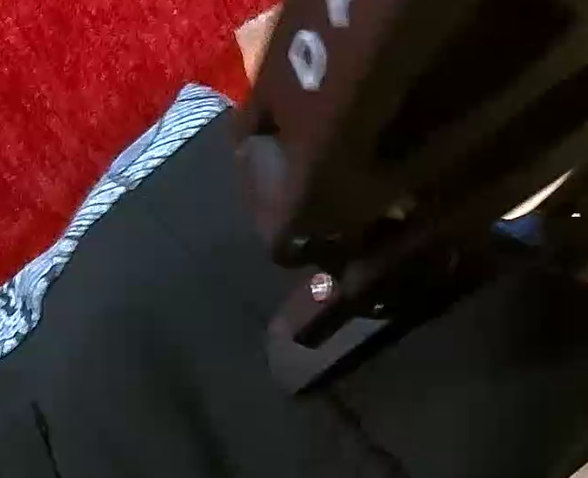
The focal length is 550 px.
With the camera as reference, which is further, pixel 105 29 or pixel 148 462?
pixel 105 29

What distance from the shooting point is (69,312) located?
0.551 feet

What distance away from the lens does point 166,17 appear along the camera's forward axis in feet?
0.73

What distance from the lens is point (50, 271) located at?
7.23 inches

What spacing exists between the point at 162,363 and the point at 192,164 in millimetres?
70

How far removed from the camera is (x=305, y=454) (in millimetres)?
112

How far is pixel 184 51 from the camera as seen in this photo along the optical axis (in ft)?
0.77

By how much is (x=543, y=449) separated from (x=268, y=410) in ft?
0.21

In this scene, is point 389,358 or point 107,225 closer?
point 389,358

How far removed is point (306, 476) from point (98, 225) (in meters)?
0.12

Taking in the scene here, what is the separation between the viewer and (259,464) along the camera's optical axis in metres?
0.12

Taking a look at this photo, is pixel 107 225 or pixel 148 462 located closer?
pixel 148 462

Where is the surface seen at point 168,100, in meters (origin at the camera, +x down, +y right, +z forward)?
(-0.064, -0.057, 0.240)

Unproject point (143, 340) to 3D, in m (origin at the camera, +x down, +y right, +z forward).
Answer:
(0.027, -0.043, 0.149)

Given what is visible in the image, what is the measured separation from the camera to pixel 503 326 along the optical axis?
10.7 cm

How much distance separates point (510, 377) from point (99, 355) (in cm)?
11.3

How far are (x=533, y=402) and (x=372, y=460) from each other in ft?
0.11

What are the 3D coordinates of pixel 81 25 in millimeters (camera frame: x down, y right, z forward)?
(-95, -90, 210)

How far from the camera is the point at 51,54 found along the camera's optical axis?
21.0 centimetres

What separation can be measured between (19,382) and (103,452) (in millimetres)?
51

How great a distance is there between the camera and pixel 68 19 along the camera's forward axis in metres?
0.21
